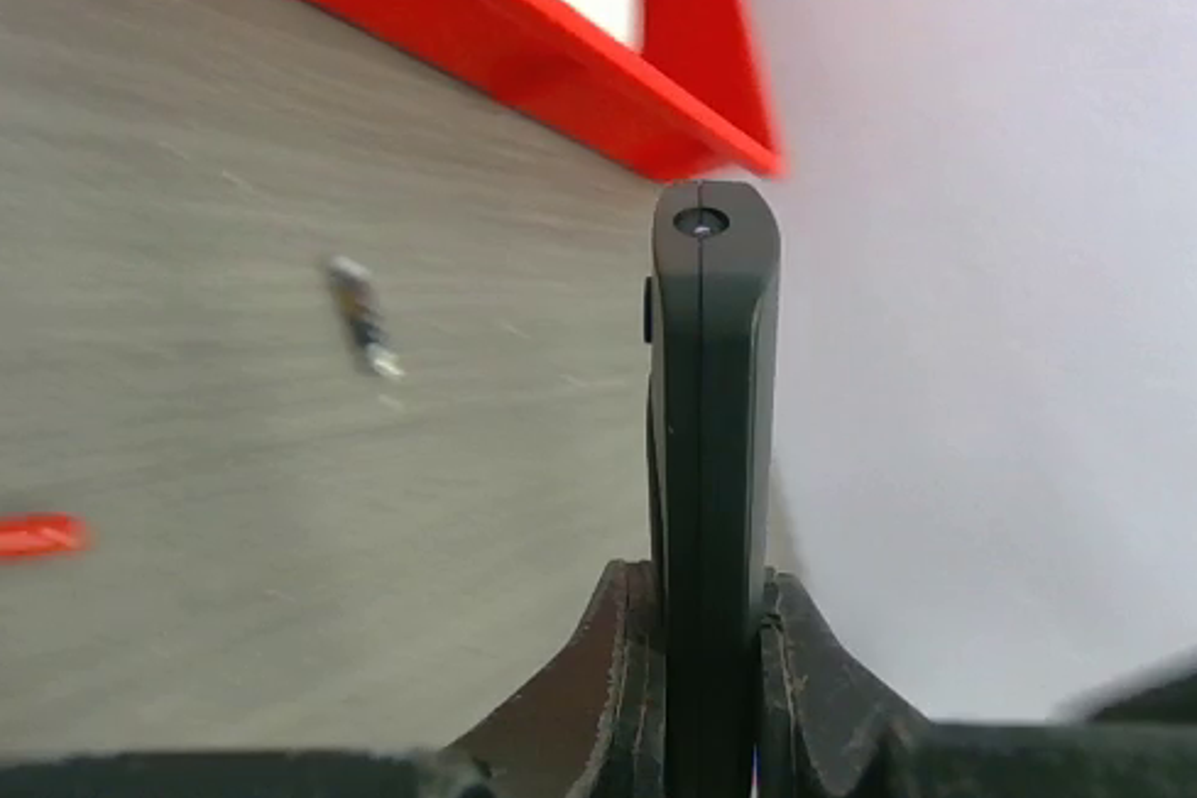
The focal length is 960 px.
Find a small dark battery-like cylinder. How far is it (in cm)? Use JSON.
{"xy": [348, 277], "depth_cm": 34.6}
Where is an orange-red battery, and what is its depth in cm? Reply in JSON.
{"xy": [33, 534], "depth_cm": 22.6}
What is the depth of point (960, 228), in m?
0.668
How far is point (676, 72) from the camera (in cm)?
63.5
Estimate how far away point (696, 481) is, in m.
0.101
